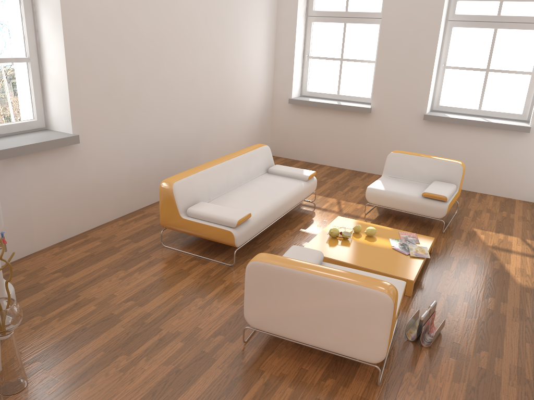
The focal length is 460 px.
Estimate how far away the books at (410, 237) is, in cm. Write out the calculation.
Edge pixels: (399, 232), (420, 244)
Physical size ≈ 23.8 cm
Size in the image = √((420 - 399)² + (244 - 232)²) = 24 px
Depth = focal length · physical size / size in the image = 460 · 23.8 / 24 = 456.2 cm
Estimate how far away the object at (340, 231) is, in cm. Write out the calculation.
Edge pixels: (328, 231), (353, 233)
Physical size ≈ 24.1 cm
Size in the image = √((353 - 328)² + (233 - 231)²) = 25 px
Depth = focal length · physical size / size in the image = 460 · 24.1 / 25 = 443.4 cm
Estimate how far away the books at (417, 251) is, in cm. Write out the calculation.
Edge pixels: (409, 250), (428, 252)
Physical size ≈ 17.9 cm
Size in the image = √((428 - 409)² + (252 - 250)²) = 19 px
Depth = focal length · physical size / size in the image = 460 · 17.9 / 19 = 433.4 cm
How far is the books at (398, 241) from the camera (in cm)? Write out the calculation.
Edge pixels: (390, 242), (418, 244)
Physical size ≈ 26.4 cm
Size in the image = √((418 - 390)² + (244 - 242)²) = 28 px
Depth = focal length · physical size / size in the image = 460 · 26.4 / 28 = 433.7 cm
